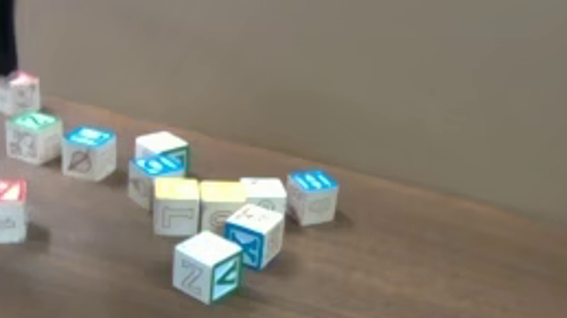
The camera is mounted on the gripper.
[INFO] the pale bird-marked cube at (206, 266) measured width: 4 centimeters
